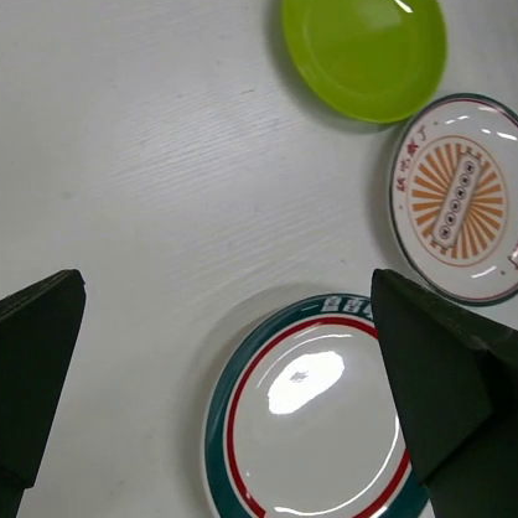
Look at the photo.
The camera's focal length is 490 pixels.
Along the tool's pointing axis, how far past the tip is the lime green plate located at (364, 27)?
29.2 cm
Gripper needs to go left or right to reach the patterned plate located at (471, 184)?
Right
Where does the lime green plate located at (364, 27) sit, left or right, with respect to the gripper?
Right
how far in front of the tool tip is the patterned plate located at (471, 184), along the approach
21.0 cm
